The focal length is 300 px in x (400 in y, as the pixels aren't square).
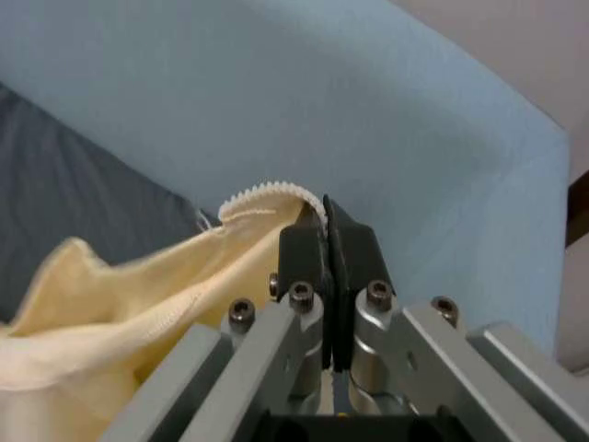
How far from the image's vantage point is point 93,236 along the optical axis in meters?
0.562

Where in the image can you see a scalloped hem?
(262, 195)

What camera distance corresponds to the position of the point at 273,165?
51.2 cm

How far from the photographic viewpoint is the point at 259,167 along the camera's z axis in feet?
1.723

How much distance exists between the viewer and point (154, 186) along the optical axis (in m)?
0.655

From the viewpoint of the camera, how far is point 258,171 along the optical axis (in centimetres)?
53.4
